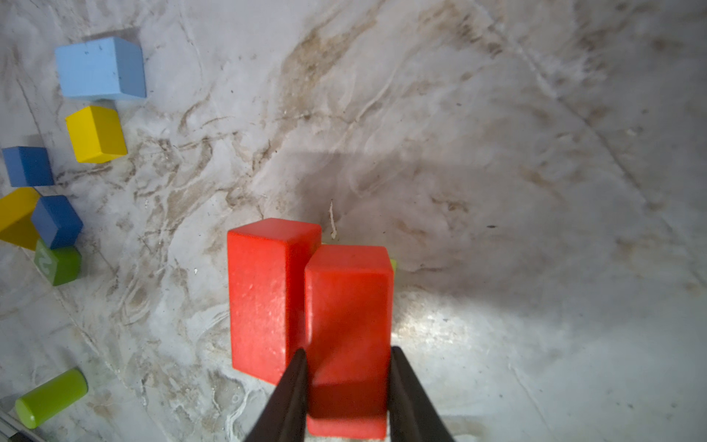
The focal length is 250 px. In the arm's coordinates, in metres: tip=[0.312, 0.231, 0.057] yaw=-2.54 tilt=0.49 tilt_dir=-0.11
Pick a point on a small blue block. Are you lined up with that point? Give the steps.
Small blue block: at (99, 66)
Going straight down, the gripper lands at: (345, 360)
Offset right in the picture ≈ -0.168 m
Offset up in the picture ≈ 0.128 m
Picture right, in the arm's axes = (cos(yaw), sin(yaw)) = (cos(-2.54), sin(-2.54)) = (-0.824, -0.566)
Picture up, in the arm's axes = (-sin(yaw), cos(yaw)) = (0.566, -0.824)
Move = offset right × picture right + offset up × picture up = -0.168 × (-0.824, -0.566) + 0.128 × (0.566, -0.824) = (0.211, -0.010) m
New position = tip + move = (0.312, 0.231) + (0.211, -0.010) = (0.523, 0.221) m
Distance to move = √(0.211² + (-0.010)²) = 0.211 m
Lined up (within 0.02 m)? 0.211 ≥ 0.02, so no
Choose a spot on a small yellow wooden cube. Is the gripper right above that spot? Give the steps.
Small yellow wooden cube: at (94, 123)
Going straight down, the gripper lands at: (345, 360)
Offset right in the picture ≈ -0.183 m
Offset up in the picture ≈ 0.098 m
Picture right, in the arm's axes = (cos(yaw), sin(yaw)) = (cos(-2.54), sin(-2.54)) = (-0.824, -0.566)
Picture up, in the arm's axes = (-sin(yaw), cos(yaw)) = (0.566, -0.824)
Move = offset right × picture right + offset up × picture up = -0.183 × (-0.824, -0.566) + 0.098 × (0.566, -0.824) = (0.206, 0.023) m
New position = tip + move = (0.312, 0.231) + (0.206, 0.023) = (0.518, 0.254) m
Distance to move = √(0.206² + 0.023²) = 0.207 m
Lined up (within 0.02 m)? 0.207 ≥ 0.02, so no
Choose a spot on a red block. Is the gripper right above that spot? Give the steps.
Red block: at (273, 246)
Going straight down, the gripper lands at: (345, 360)
Offset right in the picture ≈ -0.026 m
Offset up in the picture ≈ 0.041 m
Picture right, in the arm's axes = (cos(yaw), sin(yaw)) = (cos(-2.54), sin(-2.54)) = (-0.824, -0.566)
Picture up, in the arm's axes = (-sin(yaw), cos(yaw)) = (0.566, -0.824)
Move = offset right × picture right + offset up × picture up = -0.026 × (-0.824, -0.566) + 0.041 × (0.566, -0.824) = (0.045, -0.019) m
New position = tip + move = (0.312, 0.231) + (0.045, -0.019) = (0.357, 0.212) m
Distance to move = √(0.045² + (-0.019)²) = 0.049 m
Lined up (within 0.02 m)? 0.049 ≥ 0.02, so no
